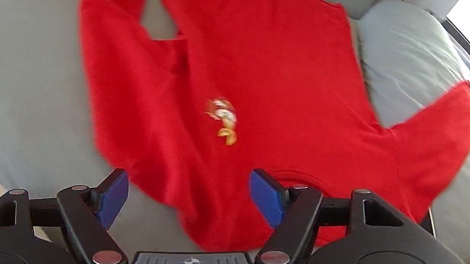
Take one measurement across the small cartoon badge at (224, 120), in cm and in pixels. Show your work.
Physical size ≈ 4.7 cm
Opposite edges: (214, 99), (235, 141)
Apparent size = √((235 − 214)² + (141 − 99)²) = 47 px
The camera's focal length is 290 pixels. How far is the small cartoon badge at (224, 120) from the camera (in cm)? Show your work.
Distance from the camera = focal length × physical size ÷ apparent size = 290 × 4.7 ÷ 47 = 29.0 cm
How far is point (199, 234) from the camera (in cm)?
19.9
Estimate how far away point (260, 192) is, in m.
0.123
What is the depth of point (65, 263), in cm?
5.5
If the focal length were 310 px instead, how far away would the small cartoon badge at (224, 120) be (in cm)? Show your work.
Distance from the camera = focal length × physical size ÷ apparent size = 310 × 4.7 ÷ 47 = 31.0 cm
